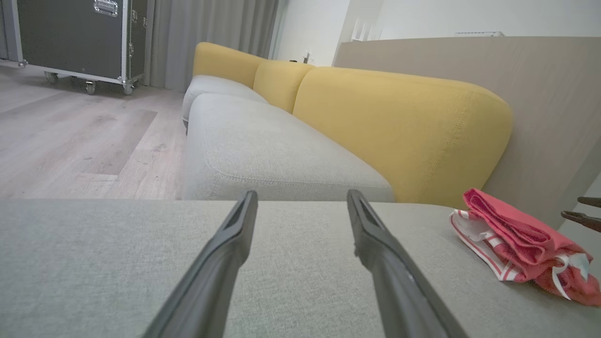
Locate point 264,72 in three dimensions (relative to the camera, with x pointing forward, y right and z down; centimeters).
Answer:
(218.5, -33.7, -101.4)

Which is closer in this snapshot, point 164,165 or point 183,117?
point 164,165

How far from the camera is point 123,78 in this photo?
6.186 feet

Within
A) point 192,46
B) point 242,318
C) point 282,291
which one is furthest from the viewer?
point 192,46

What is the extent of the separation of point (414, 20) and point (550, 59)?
1019 mm

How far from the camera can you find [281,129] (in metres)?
0.801

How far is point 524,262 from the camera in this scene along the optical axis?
0.265 meters

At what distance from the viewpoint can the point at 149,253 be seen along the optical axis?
188 mm

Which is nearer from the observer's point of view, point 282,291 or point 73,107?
point 282,291

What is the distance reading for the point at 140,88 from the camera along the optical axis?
2.540 metres

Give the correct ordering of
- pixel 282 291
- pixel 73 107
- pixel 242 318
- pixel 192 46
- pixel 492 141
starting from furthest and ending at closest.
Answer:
1. pixel 192 46
2. pixel 73 107
3. pixel 492 141
4. pixel 282 291
5. pixel 242 318

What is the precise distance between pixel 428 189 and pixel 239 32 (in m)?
3.274

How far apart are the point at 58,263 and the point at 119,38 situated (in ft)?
7.746

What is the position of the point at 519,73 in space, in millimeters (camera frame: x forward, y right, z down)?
(718, 722, -348)

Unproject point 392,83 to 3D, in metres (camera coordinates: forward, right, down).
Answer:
(0.842, 0.343, -0.353)

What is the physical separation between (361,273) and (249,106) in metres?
1.026

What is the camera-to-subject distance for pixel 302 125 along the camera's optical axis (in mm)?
1039

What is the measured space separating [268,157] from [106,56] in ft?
7.020

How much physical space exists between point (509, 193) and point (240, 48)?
334.3 cm

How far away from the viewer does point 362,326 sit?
0.171 metres

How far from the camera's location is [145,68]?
2.762 meters

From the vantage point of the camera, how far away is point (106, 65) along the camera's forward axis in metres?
1.804

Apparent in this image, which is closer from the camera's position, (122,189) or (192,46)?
(122,189)
